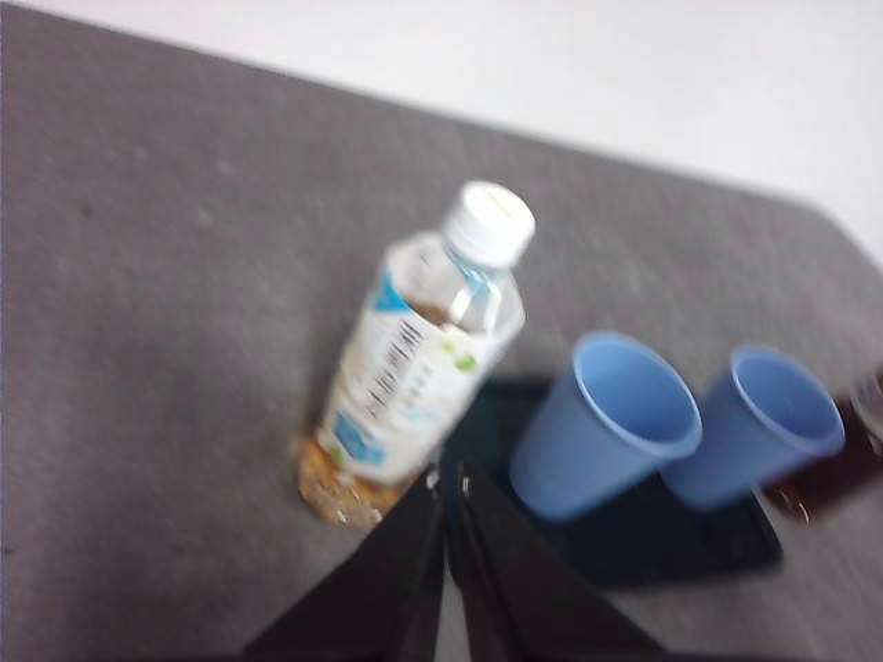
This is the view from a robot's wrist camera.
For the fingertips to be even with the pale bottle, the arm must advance 5.4 inches.
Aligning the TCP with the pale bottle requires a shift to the left.
